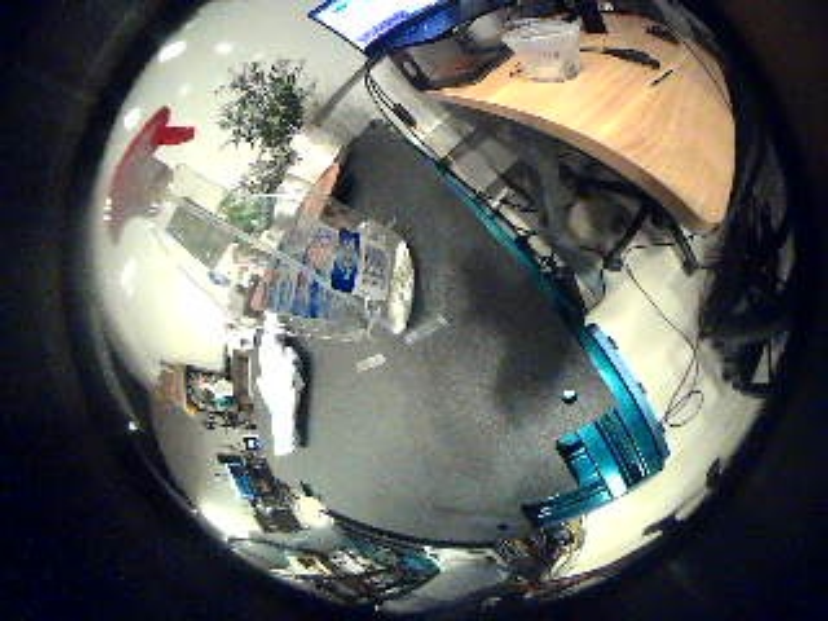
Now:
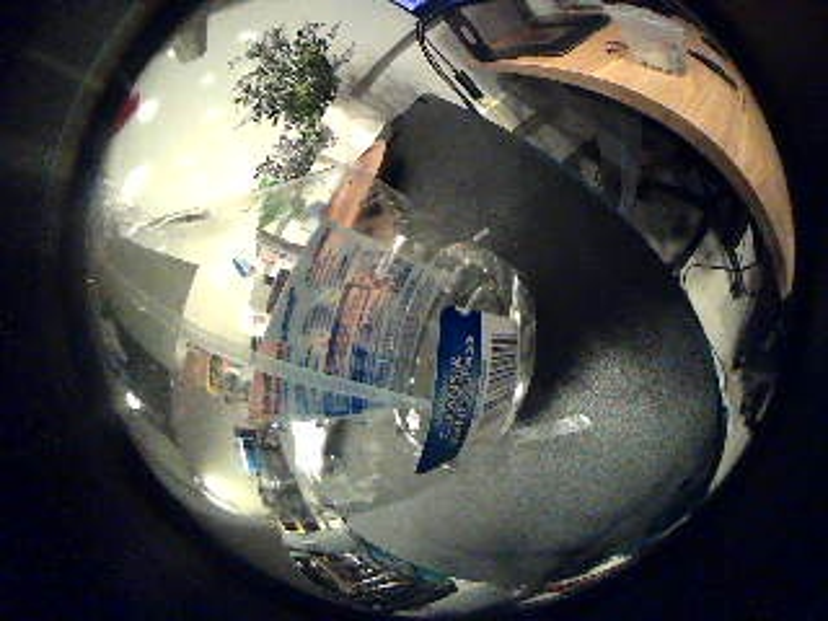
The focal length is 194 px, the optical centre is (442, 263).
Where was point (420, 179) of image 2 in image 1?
[363, 192]
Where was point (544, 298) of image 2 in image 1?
[419, 252]
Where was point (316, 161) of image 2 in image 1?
[285, 179]
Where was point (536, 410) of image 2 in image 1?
[416, 317]
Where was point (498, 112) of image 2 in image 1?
[437, 133]
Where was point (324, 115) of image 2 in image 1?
[292, 139]
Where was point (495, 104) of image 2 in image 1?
[436, 126]
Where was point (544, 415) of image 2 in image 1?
[420, 319]
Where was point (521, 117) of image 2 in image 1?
[462, 134]
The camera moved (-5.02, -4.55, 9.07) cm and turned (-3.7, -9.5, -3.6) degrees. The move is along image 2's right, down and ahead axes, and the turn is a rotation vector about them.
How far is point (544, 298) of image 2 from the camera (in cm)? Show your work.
Same point in image 1: (419, 252)
Lens distortion: too large to triangulate
Depth ≈ 10.6 cm
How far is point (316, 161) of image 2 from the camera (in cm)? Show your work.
Same point in image 1: (285, 179)
Lens distortion: too large to triangulate
Depth ≈ 37.9 cm
